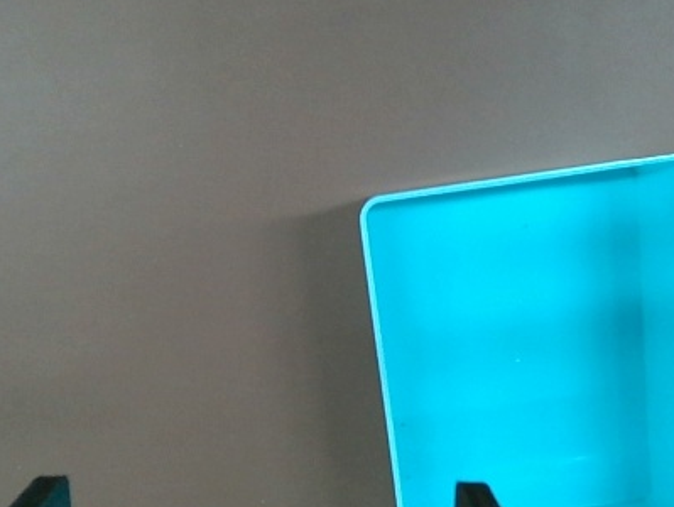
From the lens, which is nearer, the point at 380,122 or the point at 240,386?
the point at 380,122

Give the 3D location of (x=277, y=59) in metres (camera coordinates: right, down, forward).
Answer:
(-0.046, -0.150, 0.507)

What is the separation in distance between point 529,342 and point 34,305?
415 mm

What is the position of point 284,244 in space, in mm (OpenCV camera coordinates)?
(-43, -7, 532)

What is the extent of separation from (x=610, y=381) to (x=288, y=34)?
392 millimetres

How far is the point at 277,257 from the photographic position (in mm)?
534

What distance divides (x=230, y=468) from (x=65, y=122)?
321 millimetres

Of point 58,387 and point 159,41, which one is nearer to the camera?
point 159,41

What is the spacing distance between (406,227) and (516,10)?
0.186 metres

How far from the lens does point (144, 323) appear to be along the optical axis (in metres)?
0.539

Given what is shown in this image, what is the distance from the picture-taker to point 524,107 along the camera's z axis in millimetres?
520

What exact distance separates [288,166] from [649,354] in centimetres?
33.8

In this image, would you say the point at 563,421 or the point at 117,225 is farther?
the point at 563,421

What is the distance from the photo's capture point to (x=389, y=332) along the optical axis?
21.57 inches

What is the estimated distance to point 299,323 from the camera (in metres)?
0.544

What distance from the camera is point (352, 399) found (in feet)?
1.828

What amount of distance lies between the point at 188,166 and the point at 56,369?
8.15 inches

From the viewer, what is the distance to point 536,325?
21.71 inches

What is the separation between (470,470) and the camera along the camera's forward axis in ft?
1.875

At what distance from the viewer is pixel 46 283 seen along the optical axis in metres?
0.530

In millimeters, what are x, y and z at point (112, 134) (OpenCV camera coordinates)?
(-178, -94, 511)
